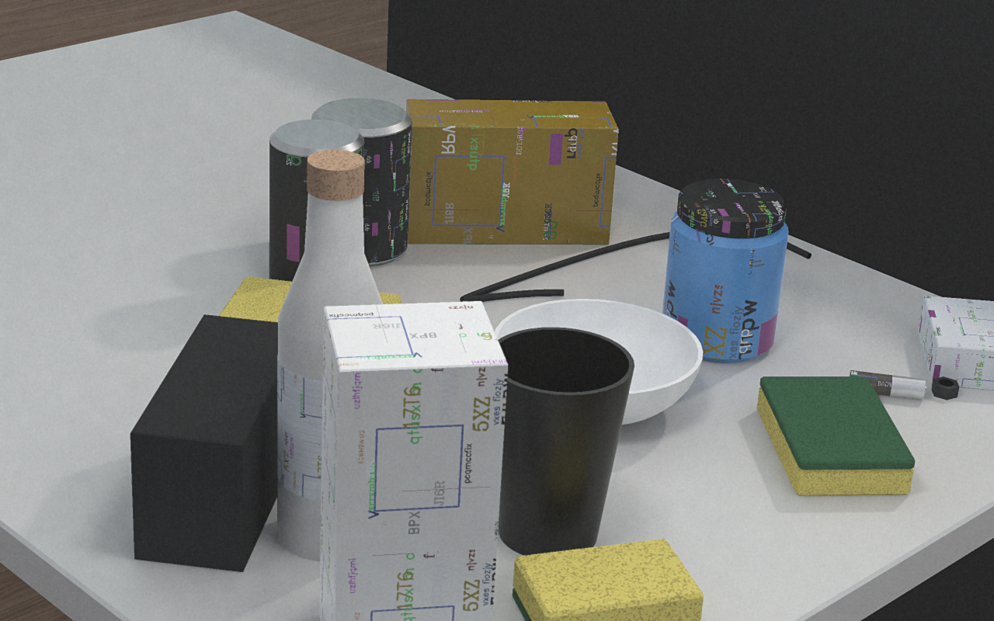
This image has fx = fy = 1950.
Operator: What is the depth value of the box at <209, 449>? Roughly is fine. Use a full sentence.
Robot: The box at <209, 449> is at a depth of 105 centimeters.
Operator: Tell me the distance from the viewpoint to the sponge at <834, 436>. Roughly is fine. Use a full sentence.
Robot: In this image, the depth of the sponge at <834, 436> is roughly 121 centimeters.
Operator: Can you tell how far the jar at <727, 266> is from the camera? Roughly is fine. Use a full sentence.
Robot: The jar at <727, 266> appears at a camera distance of 131 centimeters.
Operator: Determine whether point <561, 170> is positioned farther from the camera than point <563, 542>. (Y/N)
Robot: Y
